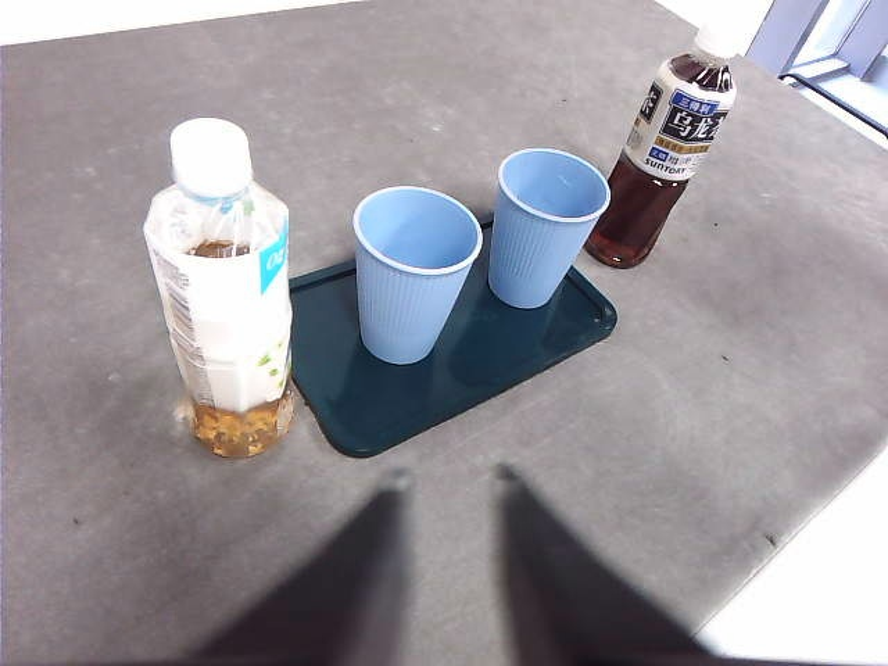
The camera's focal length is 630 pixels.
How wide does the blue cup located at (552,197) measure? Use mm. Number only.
69
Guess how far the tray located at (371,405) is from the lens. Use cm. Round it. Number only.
44
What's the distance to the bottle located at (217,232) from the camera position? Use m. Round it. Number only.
0.27
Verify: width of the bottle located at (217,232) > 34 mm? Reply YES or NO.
YES
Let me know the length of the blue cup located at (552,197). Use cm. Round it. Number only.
12
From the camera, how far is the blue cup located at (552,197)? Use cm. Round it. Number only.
50
